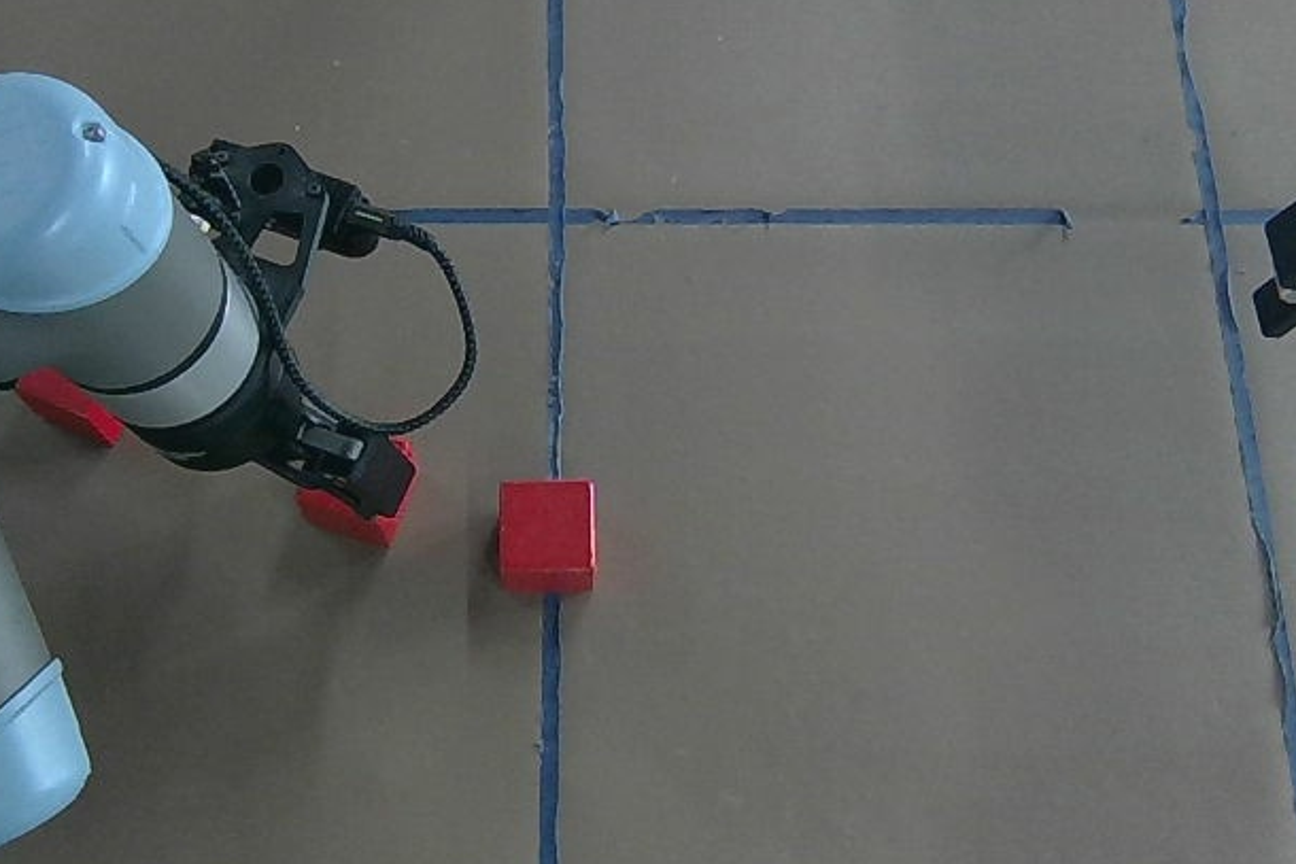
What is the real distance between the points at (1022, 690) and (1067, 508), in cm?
10.8
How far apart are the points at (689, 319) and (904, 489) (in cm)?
15.8
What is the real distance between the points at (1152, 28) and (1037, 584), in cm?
37.8
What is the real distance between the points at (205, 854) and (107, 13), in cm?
52.2
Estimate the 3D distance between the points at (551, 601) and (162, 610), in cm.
21.3
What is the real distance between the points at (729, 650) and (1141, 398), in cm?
28.4
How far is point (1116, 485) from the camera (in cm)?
84.4
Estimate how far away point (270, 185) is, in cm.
63.4
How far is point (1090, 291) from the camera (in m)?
0.886
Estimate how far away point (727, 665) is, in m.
0.802
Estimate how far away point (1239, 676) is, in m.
0.800
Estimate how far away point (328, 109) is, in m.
0.925
